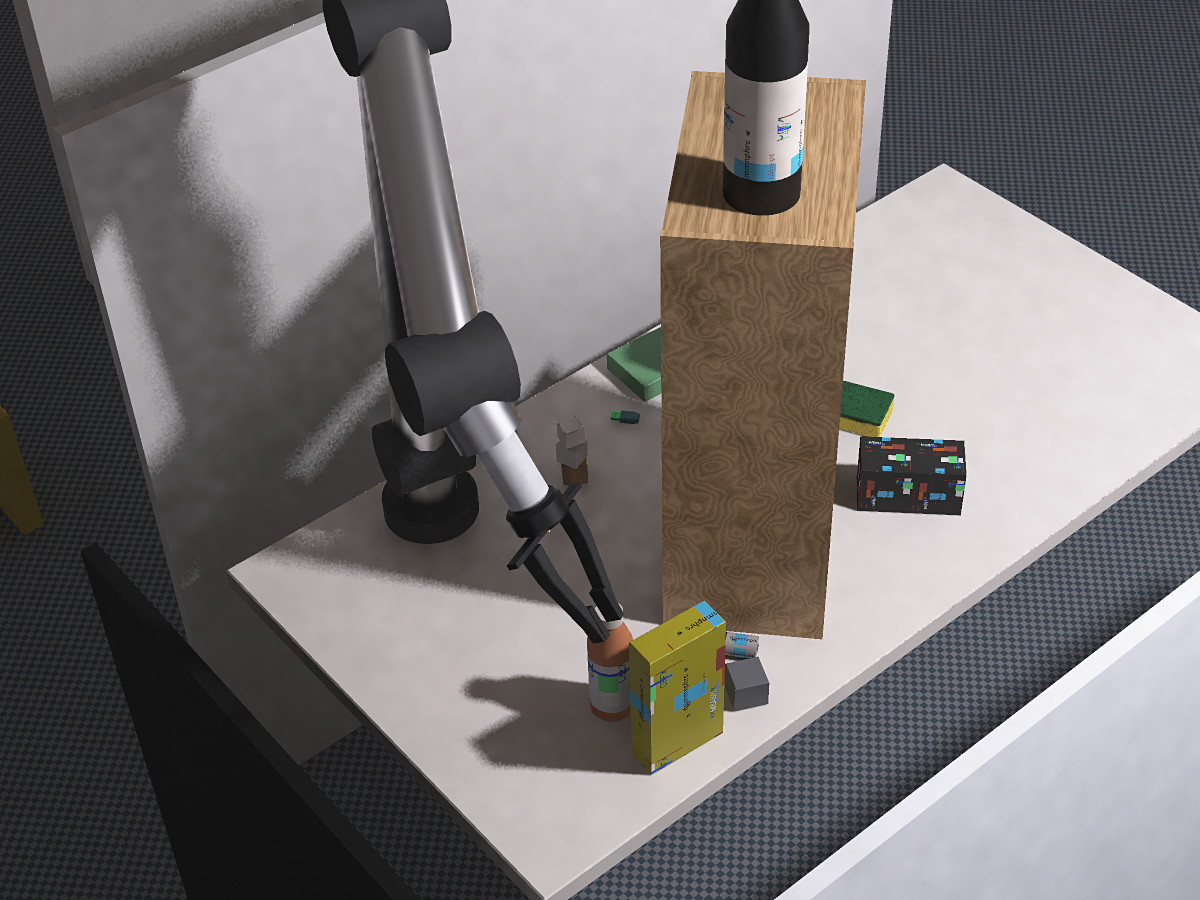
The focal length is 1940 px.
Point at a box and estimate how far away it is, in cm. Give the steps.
Pixel: (911, 475)
Endpoints: (857, 473), (965, 478)
Size in pixels = sqrt((965 - 857)**2 + (478 - 473)**2) = 108 px
True size ~ 12.8 cm
Depth = focal length * true size / size in pixels = 1940 * 12.8 / 108 = 229.9 cm
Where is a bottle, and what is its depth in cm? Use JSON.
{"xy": [610, 672], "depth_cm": 207.6}
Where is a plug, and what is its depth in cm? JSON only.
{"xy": [626, 417], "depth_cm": 247.8}
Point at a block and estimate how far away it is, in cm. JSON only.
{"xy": [570, 432], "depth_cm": 235.0}
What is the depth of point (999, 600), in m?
3.050
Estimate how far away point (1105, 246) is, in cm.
369.3
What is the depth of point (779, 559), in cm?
213.1
